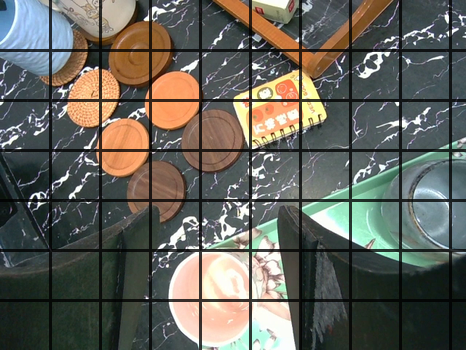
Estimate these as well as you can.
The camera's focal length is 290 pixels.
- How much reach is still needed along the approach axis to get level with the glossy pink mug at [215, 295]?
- 3.1 cm
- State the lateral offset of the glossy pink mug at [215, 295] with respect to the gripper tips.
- left by 1.4 cm
